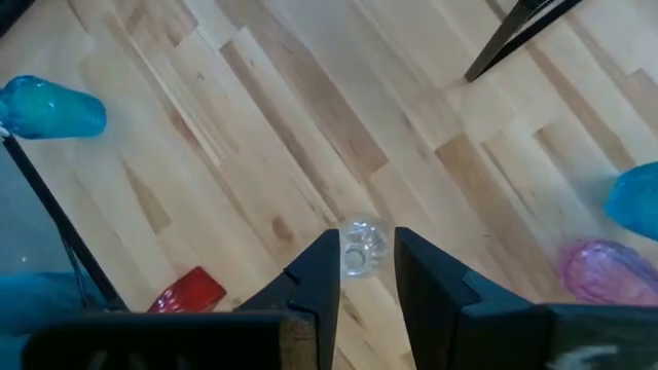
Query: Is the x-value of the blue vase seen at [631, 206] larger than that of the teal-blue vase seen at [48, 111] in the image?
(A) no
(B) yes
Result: (B) yes
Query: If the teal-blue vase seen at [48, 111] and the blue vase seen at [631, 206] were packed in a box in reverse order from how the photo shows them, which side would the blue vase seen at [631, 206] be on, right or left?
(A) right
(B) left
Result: (B) left
